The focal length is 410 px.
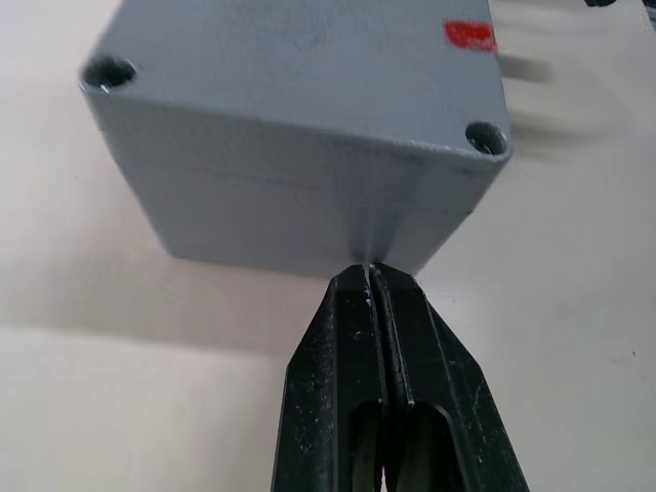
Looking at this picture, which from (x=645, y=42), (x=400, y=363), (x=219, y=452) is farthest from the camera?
(x=645, y=42)

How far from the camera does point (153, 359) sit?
0.337ft

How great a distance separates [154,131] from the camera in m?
0.067

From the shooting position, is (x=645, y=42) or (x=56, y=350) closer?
(x=56, y=350)

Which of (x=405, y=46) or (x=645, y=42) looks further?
(x=645, y=42)

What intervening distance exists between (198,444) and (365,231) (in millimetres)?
64

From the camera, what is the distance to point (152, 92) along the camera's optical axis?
6.2 cm

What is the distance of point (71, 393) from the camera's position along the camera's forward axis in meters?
0.097

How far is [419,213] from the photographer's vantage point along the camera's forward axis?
8.1cm

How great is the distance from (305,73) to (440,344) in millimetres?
51

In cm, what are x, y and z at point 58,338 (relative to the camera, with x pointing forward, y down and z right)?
(10.2, 2.4, -6.8)

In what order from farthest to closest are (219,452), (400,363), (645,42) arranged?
(645,42), (219,452), (400,363)

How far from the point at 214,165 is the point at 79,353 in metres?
0.066

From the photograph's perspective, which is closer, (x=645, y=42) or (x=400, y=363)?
(x=400, y=363)

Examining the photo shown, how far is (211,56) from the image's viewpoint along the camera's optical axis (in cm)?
6.8

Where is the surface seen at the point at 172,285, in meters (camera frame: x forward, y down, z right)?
(0.111, 0.011, -0.043)

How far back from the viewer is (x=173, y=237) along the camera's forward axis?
101 millimetres

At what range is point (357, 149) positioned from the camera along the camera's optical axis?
0.067 meters

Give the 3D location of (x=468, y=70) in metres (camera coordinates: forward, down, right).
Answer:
(0.074, -0.032, 0.026)

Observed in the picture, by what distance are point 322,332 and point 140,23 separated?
62 mm

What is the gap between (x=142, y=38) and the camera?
0.068 meters

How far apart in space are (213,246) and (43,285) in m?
0.048

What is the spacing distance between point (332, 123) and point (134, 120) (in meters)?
0.032
